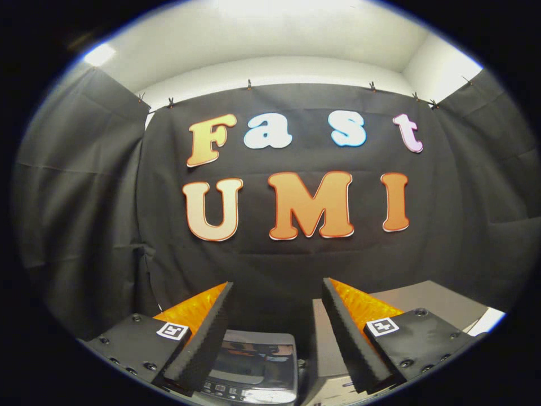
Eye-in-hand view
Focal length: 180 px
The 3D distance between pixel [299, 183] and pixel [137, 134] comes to 111.1 cm.
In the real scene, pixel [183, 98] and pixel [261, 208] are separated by 120.4 cm, point to point.
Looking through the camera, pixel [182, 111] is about 103.9 cm away.
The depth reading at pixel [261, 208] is 80.9 cm.
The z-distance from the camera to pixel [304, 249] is 75.1 cm.
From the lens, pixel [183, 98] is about 110.9 cm away.
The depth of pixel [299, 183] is 80.2 cm.
